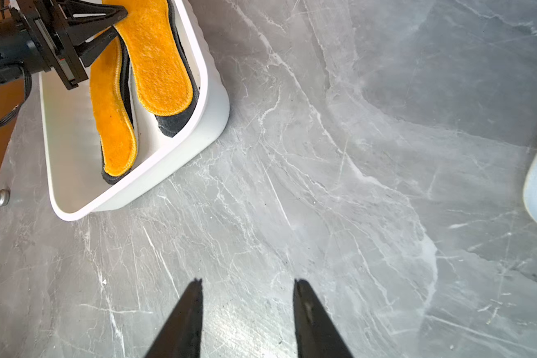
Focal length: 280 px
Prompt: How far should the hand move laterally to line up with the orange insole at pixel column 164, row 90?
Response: 10.1 centimeters left

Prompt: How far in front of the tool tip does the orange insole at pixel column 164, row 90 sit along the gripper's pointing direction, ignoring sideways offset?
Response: Approximately 25.2 centimeters

